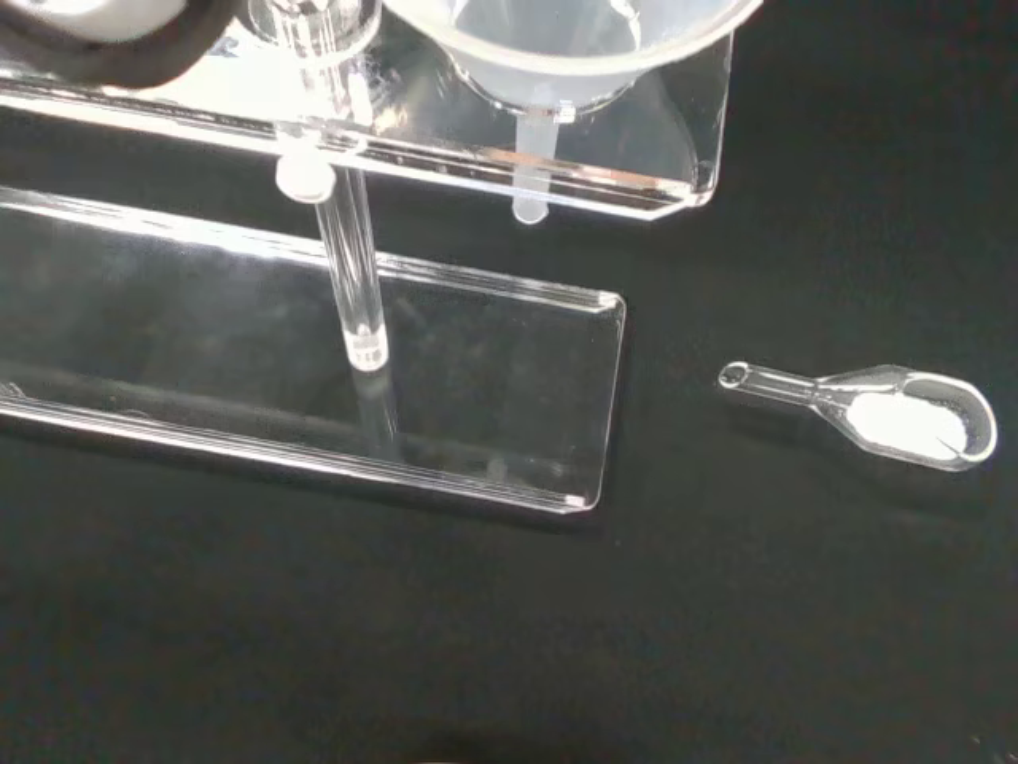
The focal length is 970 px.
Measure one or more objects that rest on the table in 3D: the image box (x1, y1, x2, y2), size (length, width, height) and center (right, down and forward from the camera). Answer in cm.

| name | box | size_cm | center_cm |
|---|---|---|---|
| clear glass scoop | [719, 361, 997, 471] | [10.5, 3.2, 1.8] | [13.8, 1.0, 38.6] |

